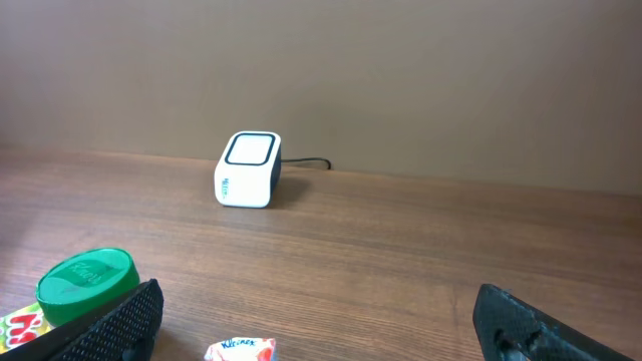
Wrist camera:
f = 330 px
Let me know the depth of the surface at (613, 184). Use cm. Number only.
55.1
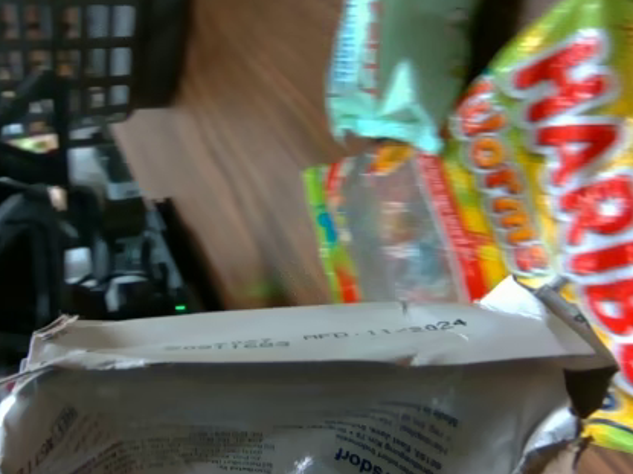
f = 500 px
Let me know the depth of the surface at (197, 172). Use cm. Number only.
44.1
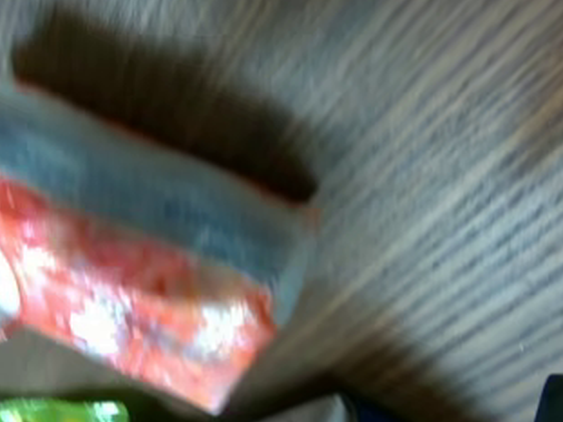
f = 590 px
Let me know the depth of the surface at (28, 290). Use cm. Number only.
11.2
